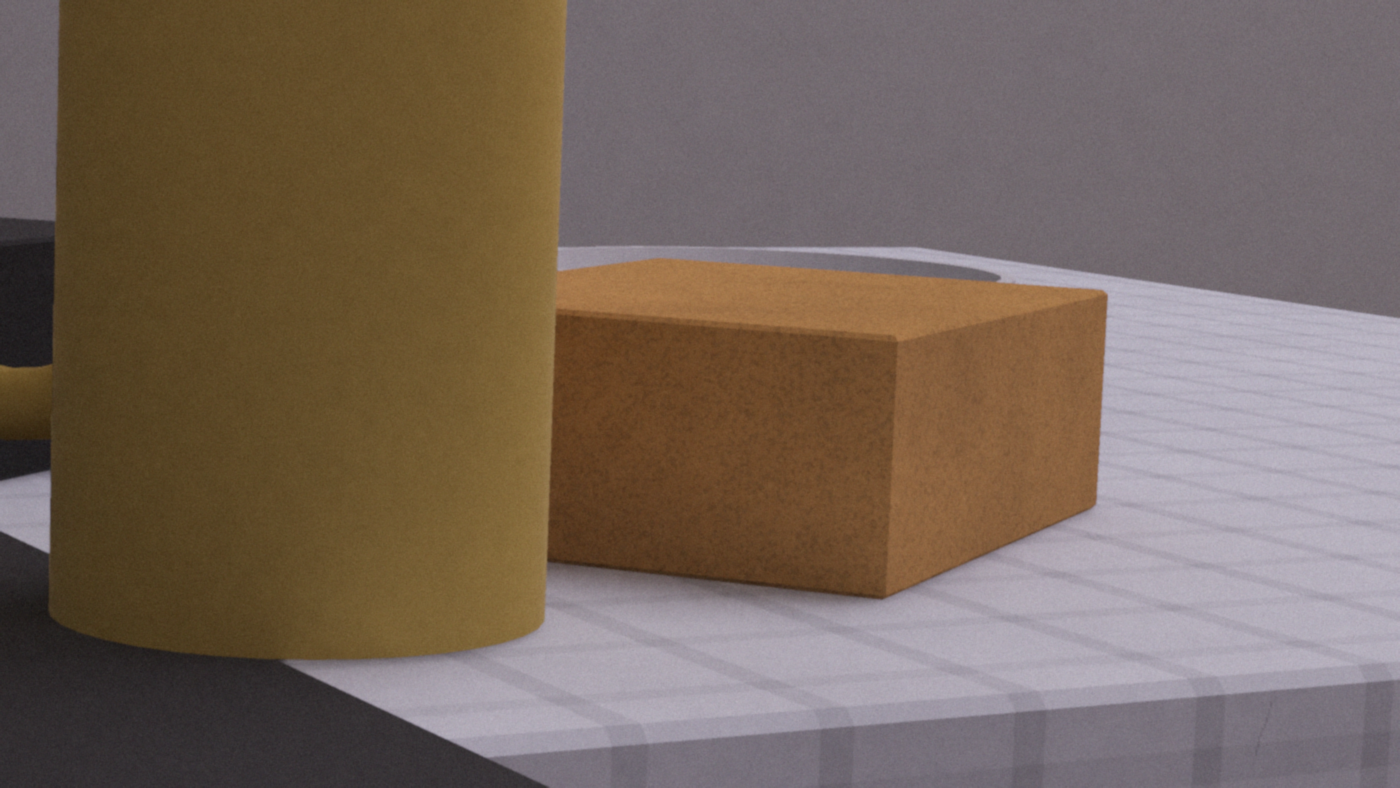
[request] Tell me: the spot at pixel (1368, 266) or the box at (815, 421), which is nearer the camera? Answer in a sentence.
[reply] When the spot at pixel (1368, 266) and the box at (815, 421) are compared by distance to the camera, the closer is the box at (815, 421).
[request] I'm trying to tell which is farther from the camera, the spot at pixel (703, 480) or the spot at pixel (1390, 137). Answer in a sentence.
[reply] Between the spot at pixel (703, 480) and the spot at pixel (1390, 137), the more distant from the lens is the spot at pixel (1390, 137).
[request] Note to self: check how much farther the spot at pixel (42, 263) is from the camera than the spot at pixel (886, 544). [millimeters] Answer in a sentence.
[reply] Seen from the camera, the spot at pixel (42, 263) lies further off than the spot at pixel (886, 544) by about 85 mm.
[request] If you measured from the camera, would the spot at pixel (328, 741) or the spot at pixel (991, 383) be closer? Answer in a sentence.
[reply] In the depth comparison of the spot at pixel (328, 741) and the spot at pixel (991, 383), the closer one is the spot at pixel (328, 741).
[request] distance the spot at pixel (1368, 266) and the box at (815, 421)
[millimeters] Answer in a sentence.
[reply] The Euclidean distance from the spot at pixel (1368, 266) to the box at (815, 421) measures 3315 mm.
[request] What's the 3D distance the spot at pixel (886, 544) to the spot at pixel (991, 383)? [millimeters] Answer in a sentence.
[reply] The segment joining the spot at pixel (886, 544) and the spot at pixel (991, 383) has a length of 49 mm.
